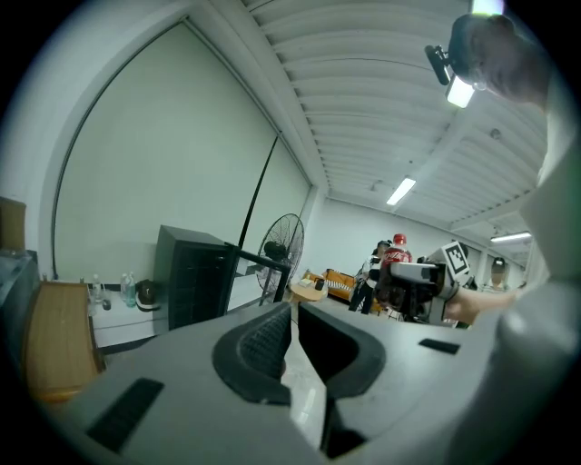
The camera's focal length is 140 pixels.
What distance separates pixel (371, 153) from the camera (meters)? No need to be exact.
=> 1.90 m
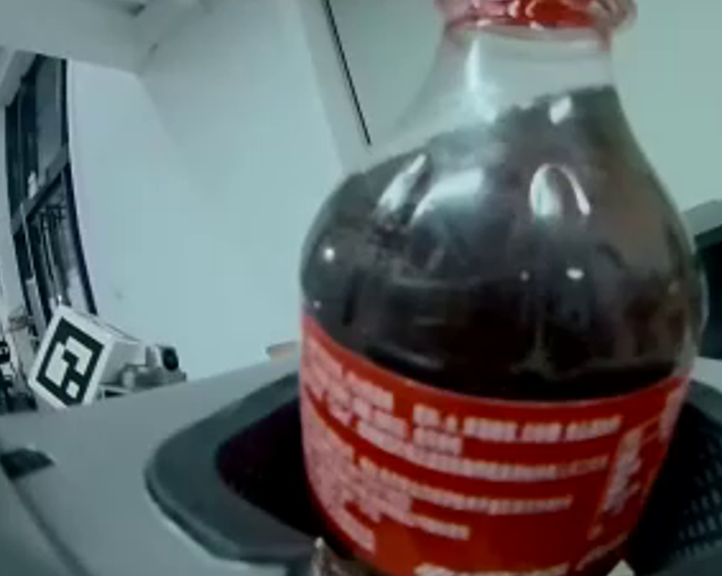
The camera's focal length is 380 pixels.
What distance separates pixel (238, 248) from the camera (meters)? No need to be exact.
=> 1.88 m
